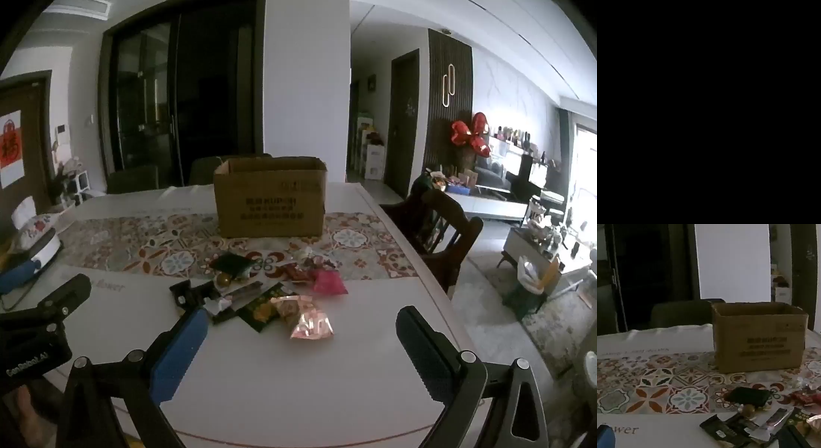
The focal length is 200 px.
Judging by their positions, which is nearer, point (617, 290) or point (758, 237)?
point (758, 237)

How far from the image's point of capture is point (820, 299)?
8.274 ft

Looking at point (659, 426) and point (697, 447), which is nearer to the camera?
point (697, 447)

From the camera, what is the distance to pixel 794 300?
3.41m

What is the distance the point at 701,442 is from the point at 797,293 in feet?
11.54

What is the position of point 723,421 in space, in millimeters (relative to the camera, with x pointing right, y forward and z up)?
(26, 325, -148)

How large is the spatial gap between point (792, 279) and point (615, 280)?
119.72 inches

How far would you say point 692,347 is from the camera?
0.66m

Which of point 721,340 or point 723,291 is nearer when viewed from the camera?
point 721,340

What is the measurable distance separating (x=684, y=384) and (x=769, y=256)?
4.713ft

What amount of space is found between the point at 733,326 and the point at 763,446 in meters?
0.26

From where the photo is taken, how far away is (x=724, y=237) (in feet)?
4.76

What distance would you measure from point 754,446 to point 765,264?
1536 millimetres

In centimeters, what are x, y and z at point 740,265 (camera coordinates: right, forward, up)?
(25.9, 153.5, 57.9)

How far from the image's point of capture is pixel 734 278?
1.57 m

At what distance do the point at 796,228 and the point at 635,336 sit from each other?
11.185 ft

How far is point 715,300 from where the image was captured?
3.127 ft

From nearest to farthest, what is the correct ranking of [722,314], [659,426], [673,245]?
[659,426], [722,314], [673,245]

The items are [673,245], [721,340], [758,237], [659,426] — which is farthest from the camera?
[673,245]

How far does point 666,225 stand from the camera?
155.2 cm

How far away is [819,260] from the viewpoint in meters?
2.40

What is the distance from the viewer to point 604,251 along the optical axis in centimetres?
153.0

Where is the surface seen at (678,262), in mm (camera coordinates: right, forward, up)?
(-253, 1637, 646)
